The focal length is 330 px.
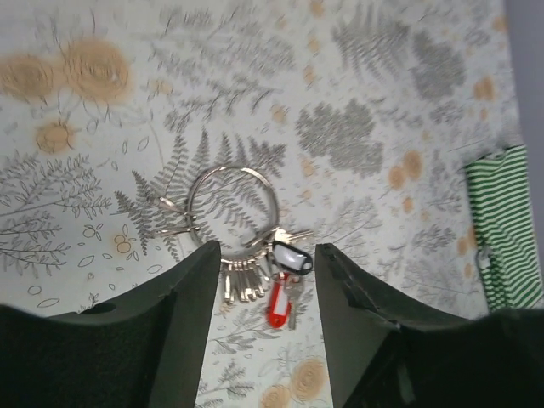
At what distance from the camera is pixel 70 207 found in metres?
0.21

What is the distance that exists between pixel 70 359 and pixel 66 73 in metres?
0.23

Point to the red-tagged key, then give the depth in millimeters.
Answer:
(277, 306), 294 millimeters

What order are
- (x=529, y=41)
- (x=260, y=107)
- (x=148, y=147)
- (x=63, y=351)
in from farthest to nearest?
(x=529, y=41), (x=260, y=107), (x=148, y=147), (x=63, y=351)

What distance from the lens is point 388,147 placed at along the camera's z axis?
15.69 inches

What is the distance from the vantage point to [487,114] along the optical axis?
0.56 metres

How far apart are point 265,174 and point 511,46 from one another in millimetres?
663

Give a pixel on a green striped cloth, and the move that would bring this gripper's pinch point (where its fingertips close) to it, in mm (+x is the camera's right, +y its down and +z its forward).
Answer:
(506,229), offset (393, 18, 399)

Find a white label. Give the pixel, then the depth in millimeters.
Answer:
(291,257), 302 millimeters

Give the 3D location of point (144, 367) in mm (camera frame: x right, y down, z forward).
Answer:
(-25, 30, 62)

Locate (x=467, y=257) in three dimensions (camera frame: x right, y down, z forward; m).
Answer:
(0.290, 0.074, 0.490)

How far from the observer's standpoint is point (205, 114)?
0.27 meters

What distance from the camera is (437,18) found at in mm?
486

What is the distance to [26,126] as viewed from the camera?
202 millimetres

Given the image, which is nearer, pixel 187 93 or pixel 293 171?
pixel 187 93

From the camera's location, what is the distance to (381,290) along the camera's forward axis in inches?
3.56

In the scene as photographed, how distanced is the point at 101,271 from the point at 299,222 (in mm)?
173

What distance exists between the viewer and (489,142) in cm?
55.4

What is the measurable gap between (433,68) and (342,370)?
497 mm

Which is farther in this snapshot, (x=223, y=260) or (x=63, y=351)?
(x=223, y=260)
